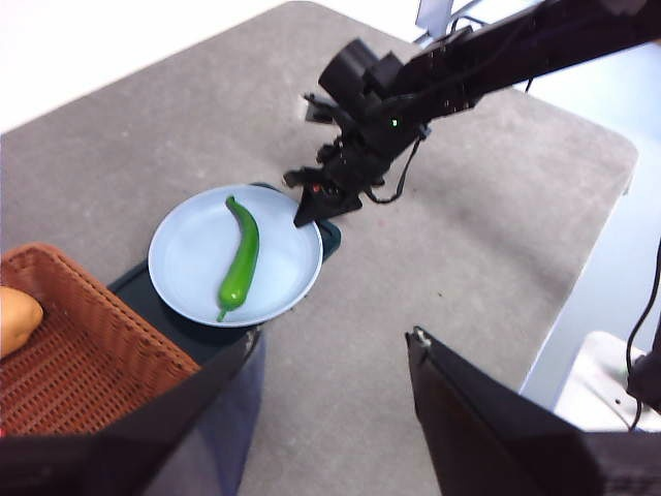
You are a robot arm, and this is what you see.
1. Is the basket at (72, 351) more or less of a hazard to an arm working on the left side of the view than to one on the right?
More.
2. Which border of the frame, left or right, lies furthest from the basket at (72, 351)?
Right.
